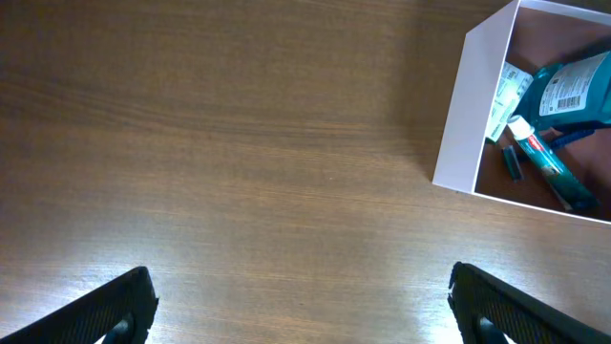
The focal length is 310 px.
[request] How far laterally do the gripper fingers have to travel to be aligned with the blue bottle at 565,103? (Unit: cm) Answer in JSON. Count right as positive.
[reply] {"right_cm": 26.2}
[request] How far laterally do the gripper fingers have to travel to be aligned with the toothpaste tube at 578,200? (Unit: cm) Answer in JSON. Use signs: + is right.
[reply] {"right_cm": 32.4}
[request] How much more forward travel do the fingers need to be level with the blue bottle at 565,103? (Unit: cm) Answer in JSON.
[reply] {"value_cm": 23.9}
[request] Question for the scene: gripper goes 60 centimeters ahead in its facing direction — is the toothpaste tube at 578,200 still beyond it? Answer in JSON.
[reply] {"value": false}
